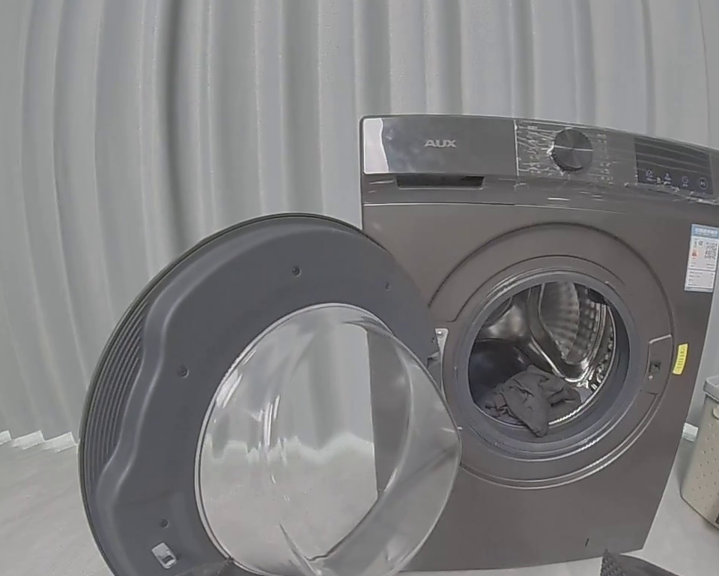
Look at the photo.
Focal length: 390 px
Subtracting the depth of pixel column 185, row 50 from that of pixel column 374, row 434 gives -57.7 centimeters.
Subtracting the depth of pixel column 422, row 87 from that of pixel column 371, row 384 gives -56.2 centimeters.
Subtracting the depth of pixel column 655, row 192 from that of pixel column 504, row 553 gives 12.7 centimeters.
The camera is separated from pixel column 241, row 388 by 30.8 centimeters.
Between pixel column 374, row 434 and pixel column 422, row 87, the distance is 92.0 centimeters.
